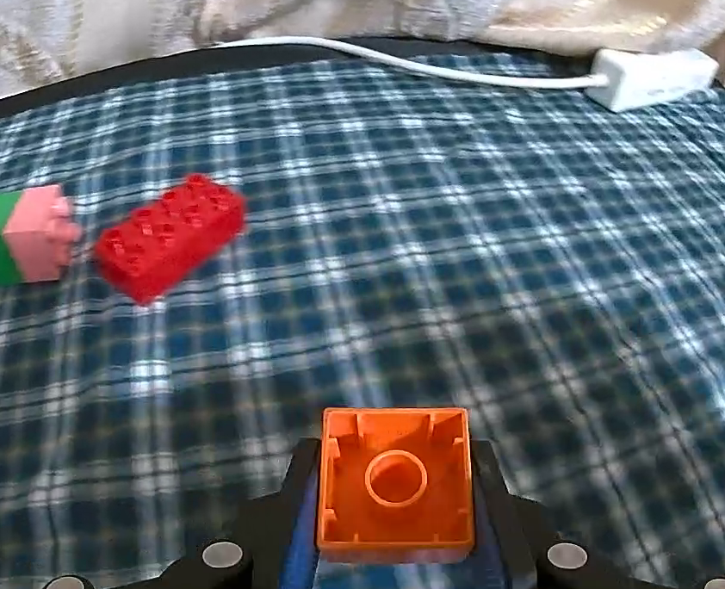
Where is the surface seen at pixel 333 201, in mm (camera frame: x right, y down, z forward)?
(-14, -45, 257)

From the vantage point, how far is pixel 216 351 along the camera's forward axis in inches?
7.56

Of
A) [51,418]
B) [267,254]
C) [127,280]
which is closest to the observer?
[51,418]

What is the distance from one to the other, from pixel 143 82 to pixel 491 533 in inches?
14.75

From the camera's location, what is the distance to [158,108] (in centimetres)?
31.6

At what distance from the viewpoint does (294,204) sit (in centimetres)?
25.4

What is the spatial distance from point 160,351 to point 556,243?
18.7 centimetres

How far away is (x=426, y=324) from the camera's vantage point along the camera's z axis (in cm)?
20.8

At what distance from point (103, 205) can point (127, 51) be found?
0.184 m

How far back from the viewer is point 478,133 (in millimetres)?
312

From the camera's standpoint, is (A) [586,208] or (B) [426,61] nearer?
(A) [586,208]

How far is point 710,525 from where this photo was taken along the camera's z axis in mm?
150

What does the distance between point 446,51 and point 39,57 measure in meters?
0.328

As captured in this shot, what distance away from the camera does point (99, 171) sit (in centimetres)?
26.3

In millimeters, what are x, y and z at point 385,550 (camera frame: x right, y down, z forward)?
(4, 51, 96)

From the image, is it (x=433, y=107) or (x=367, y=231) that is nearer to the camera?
(x=367, y=231)

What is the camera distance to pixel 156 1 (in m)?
0.324

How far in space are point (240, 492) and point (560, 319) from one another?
0.478ft

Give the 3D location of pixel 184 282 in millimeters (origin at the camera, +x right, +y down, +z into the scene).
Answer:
(-75, -5, 215)

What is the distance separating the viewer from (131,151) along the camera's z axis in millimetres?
278

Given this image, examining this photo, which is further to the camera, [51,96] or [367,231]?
[51,96]

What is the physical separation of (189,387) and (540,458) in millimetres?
125

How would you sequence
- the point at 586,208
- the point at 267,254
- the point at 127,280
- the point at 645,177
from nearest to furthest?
the point at 127,280 < the point at 267,254 < the point at 586,208 < the point at 645,177
